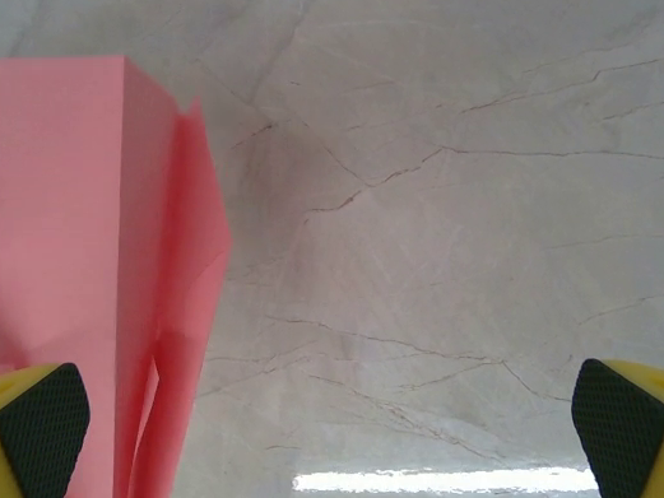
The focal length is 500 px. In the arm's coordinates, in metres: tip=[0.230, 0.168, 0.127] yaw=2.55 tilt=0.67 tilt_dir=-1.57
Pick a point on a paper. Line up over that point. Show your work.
Paper: pixel (74, 242)
Spot straight below the gripper: (450, 307)
Gap right in the image ~ -0.098 m
Gap up in the image ~ 0.028 m
Image right, in the arm's axes = (cos(yaw), sin(yaw)) = (cos(2.55), sin(2.55)) = (-0.830, 0.558)
Image up, in the arm's axes = (-sin(yaw), cos(yaw)) = (-0.558, -0.830)
Move = gap right * image right + gap up * image up = -0.098 * (-0.830, 0.558) + 0.028 * (-0.558, -0.830) = (0.066, -0.078) m
Goal = tip + move = (0.230, 0.168) + (0.066, -0.078) = (0.296, 0.090) m
Length of the move = sqrt(0.066**2 + (-0.078)**2) = 0.102 m
Lined up already (within 0.02 m)? 0.102 >= 0.02, so no
